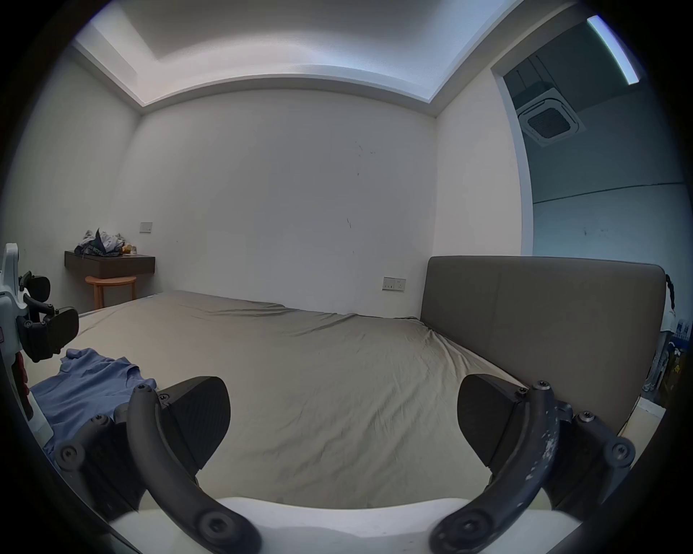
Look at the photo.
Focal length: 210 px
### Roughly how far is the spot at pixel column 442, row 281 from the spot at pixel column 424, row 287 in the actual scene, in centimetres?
29.3 centimetres

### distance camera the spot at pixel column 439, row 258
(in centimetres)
133.9 centimetres

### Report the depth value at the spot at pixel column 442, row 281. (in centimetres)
127.3 centimetres

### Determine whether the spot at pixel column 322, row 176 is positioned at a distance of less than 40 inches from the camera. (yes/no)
no

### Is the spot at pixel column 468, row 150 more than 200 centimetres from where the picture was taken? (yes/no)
no

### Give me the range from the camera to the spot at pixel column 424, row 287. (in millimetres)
1560 millimetres

